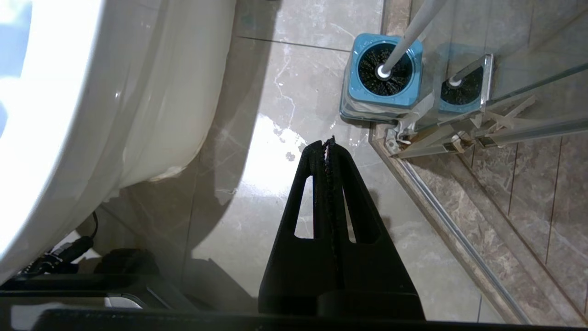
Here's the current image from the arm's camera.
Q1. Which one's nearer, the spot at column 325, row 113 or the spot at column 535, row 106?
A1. The spot at column 535, row 106

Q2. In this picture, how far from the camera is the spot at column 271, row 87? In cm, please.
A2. 60.2 centimeters

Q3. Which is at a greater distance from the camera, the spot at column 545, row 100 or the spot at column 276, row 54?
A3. The spot at column 276, row 54

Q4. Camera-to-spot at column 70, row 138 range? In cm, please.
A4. 20.2 centimeters

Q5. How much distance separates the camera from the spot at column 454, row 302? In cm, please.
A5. 54.9 centimeters

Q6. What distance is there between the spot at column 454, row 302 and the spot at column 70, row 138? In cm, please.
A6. 64.0 centimeters

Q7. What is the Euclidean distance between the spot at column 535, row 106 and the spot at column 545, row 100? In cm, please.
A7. 1.0 centimeters

